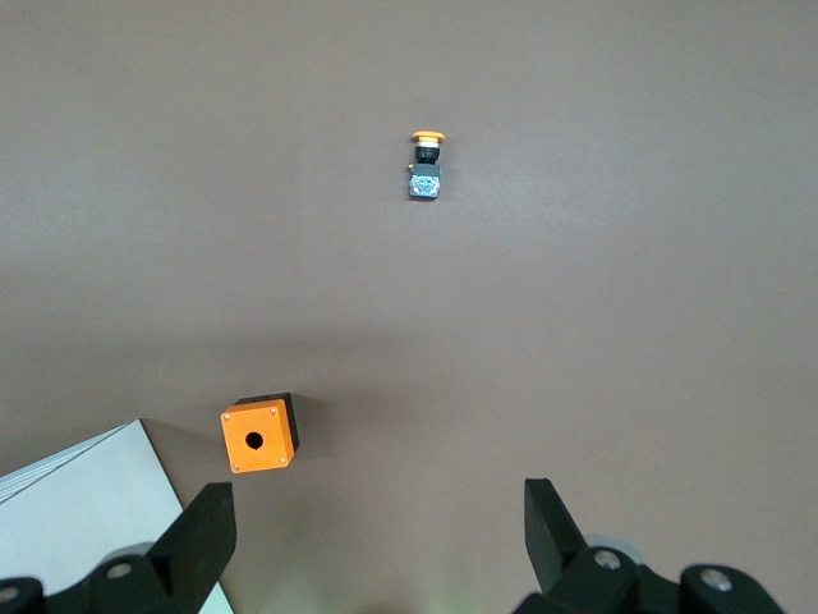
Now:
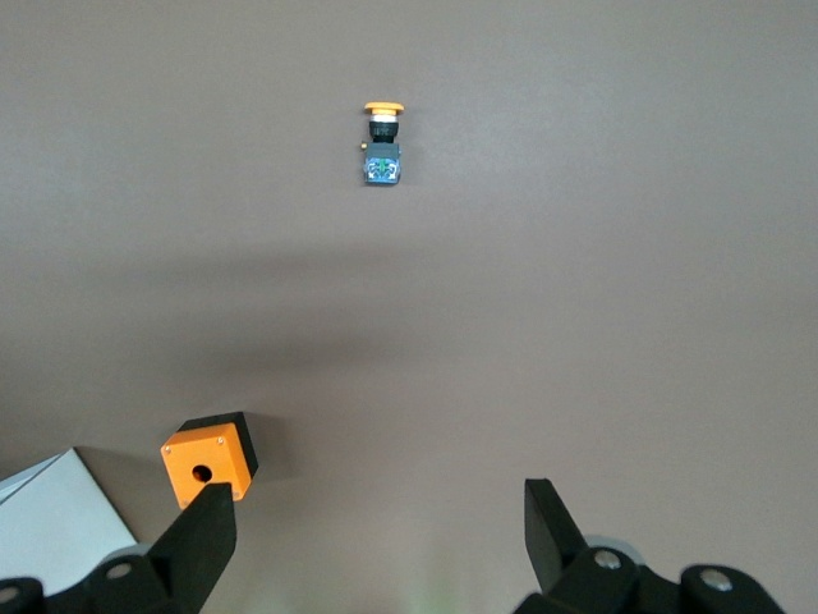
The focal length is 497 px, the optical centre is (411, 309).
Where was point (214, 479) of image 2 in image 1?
[263, 446]
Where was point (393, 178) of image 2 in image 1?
[433, 193]
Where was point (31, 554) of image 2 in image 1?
[107, 496]
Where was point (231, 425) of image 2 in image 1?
[281, 400]
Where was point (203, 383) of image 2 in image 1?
[258, 364]
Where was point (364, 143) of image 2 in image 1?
[411, 164]
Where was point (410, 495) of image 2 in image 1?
[434, 479]
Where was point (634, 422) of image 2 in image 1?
[638, 419]
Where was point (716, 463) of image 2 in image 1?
[714, 462]
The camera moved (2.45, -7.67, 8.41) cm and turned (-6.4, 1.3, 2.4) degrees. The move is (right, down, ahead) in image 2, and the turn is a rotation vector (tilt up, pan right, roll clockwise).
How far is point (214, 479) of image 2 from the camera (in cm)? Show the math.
Same point in image 1: (263, 446)
Lens distortion: small
Corrected for the turn = (263, 446) rotated by (6.4, -1.3, -2.4) degrees = (259, 395)
Disparity in y = 395 - 479 = -84 px
Pixels from centre = 395 - 309 = 86 px
Depth = (focal length · move down - pixels from centre · move ahead) / disparity = (497 · (-7.67) - 86 · 8.41) / (-84) = (-3811.99 - 723.26) / (-84) = -4535.25 / (-84) = 54.0 cm
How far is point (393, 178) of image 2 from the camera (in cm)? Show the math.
Same point in image 1: (433, 193)
Lens distortion: small
Corrected for the turn = (433, 193) rotated by (6.4, -1.3, -2.4) degrees = (416, 132)
Disparity in y = 132 - 178 = -46 px
Pixels from centre = 132 - 309 = -177 px
Depth = (focal length · move down - pixels from centre · move ahead) / disparity = (497 · (-7.67) - (-177) · 8.41) / (-46) = (-3811.99 - (-1488.57)) / (-46) = -2323.42 / (-46) = 50.5 cm
